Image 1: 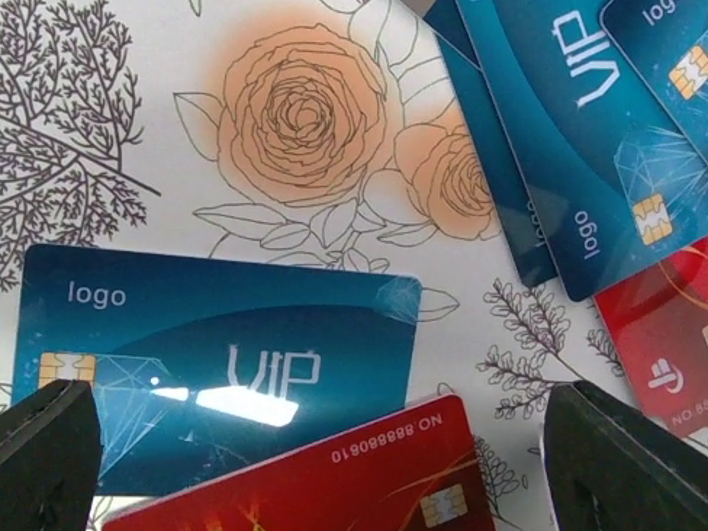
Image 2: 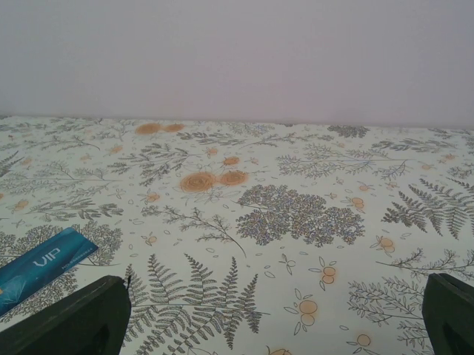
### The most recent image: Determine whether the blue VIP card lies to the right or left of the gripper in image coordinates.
Left.

